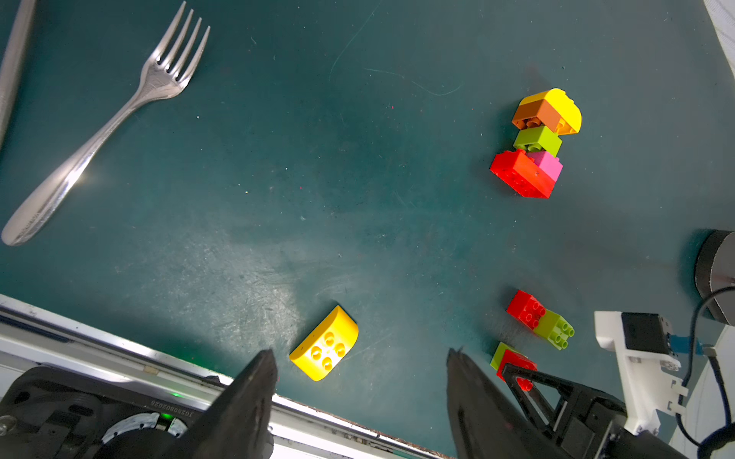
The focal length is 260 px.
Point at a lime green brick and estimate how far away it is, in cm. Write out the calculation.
Position in the image: (555, 329)
Opposite edges: (540, 319), (567, 338)
Apparent span = sqrt((567 - 540)**2 + (338 - 319)**2) = 33 px
Real span ~ 3.7 cm
Depth = focal length * real span / apparent span = 260 * 3.7 / 33 = 29.2 cm
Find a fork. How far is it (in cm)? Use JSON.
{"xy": [164, 82], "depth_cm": 18.7}
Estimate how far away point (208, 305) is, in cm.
21.6
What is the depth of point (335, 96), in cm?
22.9
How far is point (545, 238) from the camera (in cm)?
32.8
